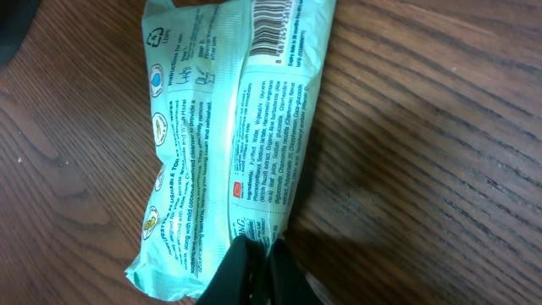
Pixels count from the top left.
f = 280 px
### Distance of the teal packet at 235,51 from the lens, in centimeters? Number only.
10.6

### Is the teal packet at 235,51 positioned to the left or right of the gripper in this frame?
left

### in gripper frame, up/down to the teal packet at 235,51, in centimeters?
up by 6.2

